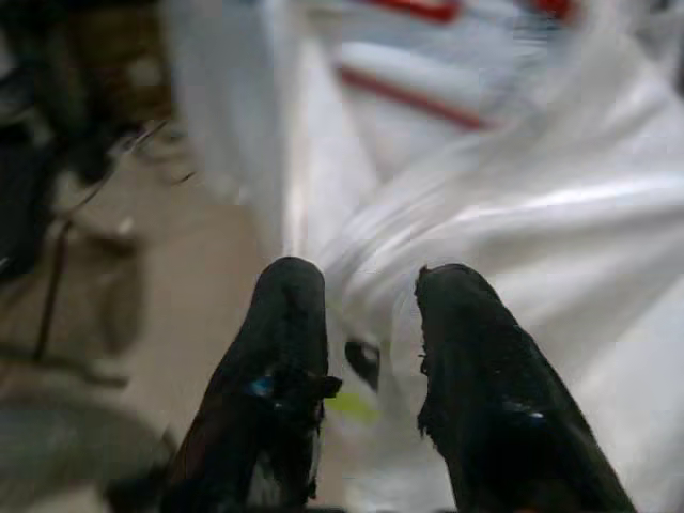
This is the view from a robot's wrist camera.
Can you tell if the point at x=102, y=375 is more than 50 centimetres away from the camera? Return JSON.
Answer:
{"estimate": true}
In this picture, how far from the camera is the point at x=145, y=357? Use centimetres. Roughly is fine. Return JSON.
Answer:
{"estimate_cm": 89}
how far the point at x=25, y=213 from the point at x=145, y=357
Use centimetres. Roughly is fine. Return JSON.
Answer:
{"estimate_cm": 38}
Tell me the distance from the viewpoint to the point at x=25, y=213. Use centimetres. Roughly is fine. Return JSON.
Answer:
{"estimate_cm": 88}
